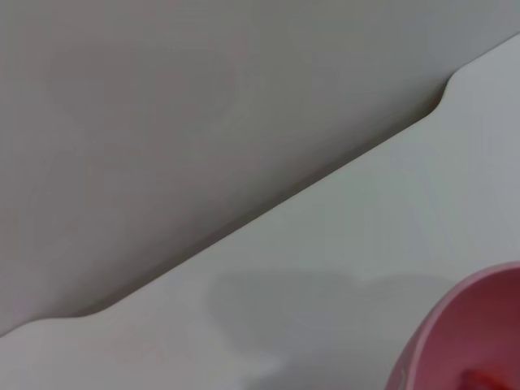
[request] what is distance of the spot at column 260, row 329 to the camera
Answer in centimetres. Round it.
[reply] 33
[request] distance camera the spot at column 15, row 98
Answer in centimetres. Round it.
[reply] 23
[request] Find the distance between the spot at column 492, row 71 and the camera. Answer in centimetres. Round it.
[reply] 44
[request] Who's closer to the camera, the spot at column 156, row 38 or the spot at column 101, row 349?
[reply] spot at column 156, row 38
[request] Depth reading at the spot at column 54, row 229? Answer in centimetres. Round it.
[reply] 31
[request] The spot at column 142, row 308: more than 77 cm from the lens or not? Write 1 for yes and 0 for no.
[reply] 0
